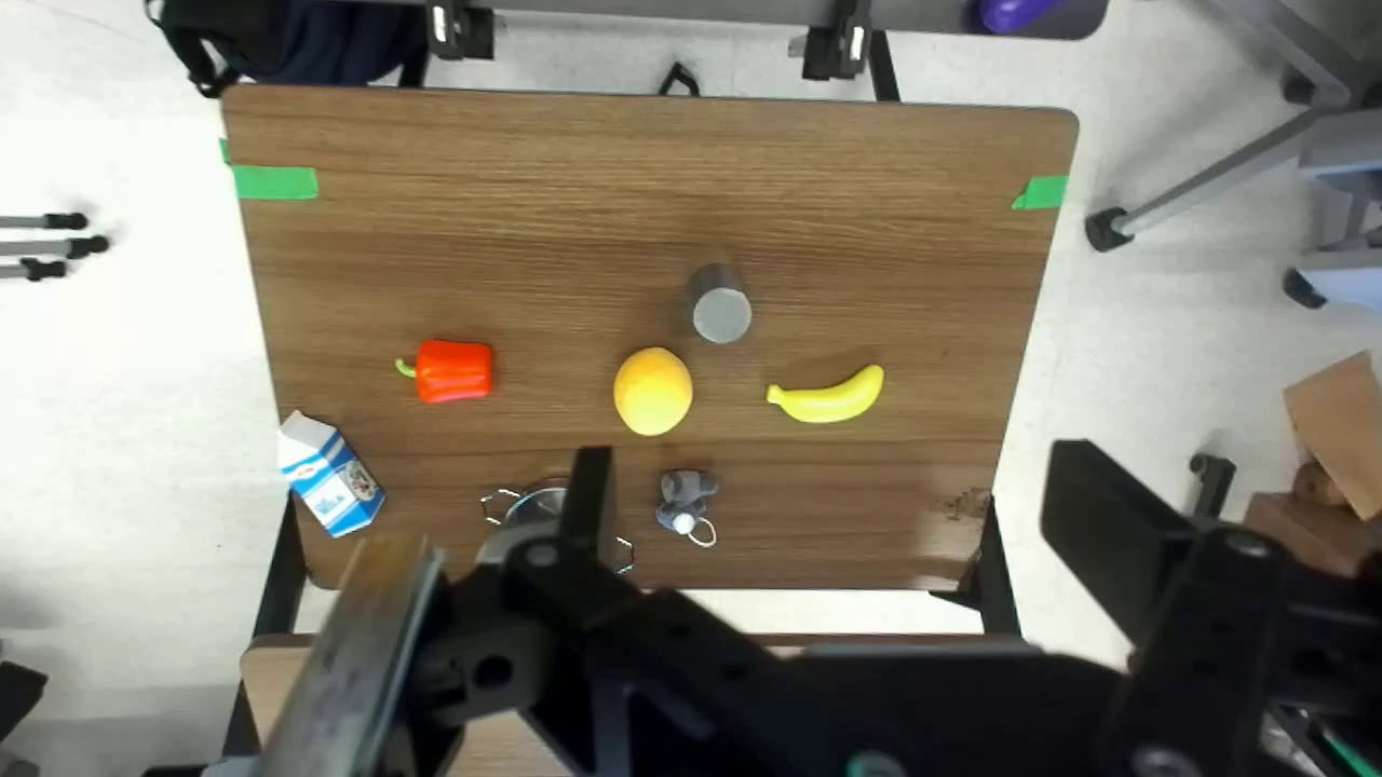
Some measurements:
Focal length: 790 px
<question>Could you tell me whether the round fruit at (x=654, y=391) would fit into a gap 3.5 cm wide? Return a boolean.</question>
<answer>false</answer>
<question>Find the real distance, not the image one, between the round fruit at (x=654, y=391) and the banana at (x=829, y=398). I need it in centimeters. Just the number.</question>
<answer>15.4</answer>
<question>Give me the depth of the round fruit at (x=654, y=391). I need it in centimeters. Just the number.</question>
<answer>62.0</answer>
